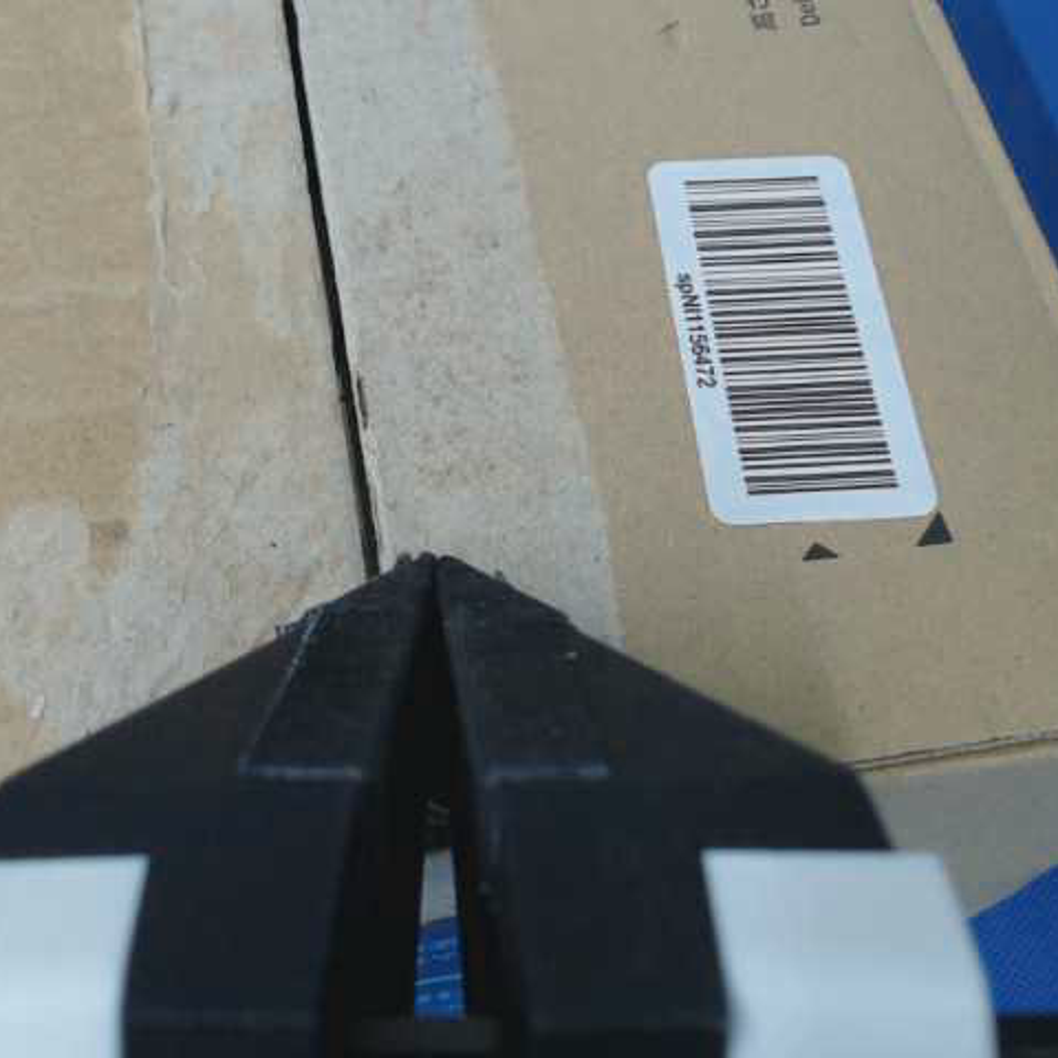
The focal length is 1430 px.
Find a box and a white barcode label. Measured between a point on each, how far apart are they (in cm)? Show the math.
Box: pixel (951, 638), depth: about 15.9 cm
White barcode label: pixel (794, 380), depth: about 17.4 cm
Gap in the image plane: about 3.3 cm
Depth gap = 17.4 - 15.9 = 1.5 cm
Total distance = sqrt(gap in the image plane^2 + depth gap^2) = sqrt(3.3^2 + 1.5^2) = 3.6 cm
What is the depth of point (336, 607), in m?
0.140
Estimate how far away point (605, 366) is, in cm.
17.4
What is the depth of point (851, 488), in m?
0.167
